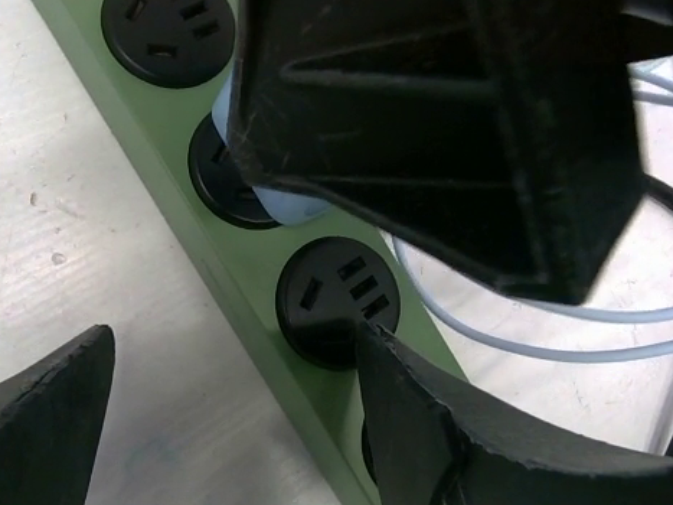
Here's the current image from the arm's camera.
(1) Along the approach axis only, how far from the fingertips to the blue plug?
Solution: 0.021 m
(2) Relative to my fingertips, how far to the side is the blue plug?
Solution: 0.014 m right
